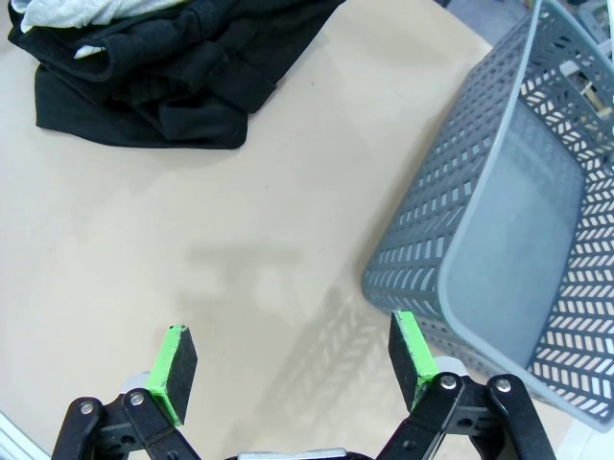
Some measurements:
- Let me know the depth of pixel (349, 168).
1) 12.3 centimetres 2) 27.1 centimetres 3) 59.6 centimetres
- 2
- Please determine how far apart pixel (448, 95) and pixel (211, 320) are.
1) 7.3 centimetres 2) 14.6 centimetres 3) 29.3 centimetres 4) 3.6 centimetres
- 3
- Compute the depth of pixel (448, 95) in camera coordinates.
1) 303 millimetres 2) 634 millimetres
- 1
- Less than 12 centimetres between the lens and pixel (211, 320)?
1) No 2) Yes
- 1
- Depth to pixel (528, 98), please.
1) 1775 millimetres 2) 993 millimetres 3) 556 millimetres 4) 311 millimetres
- 4
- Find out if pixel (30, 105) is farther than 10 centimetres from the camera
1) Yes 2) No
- 1
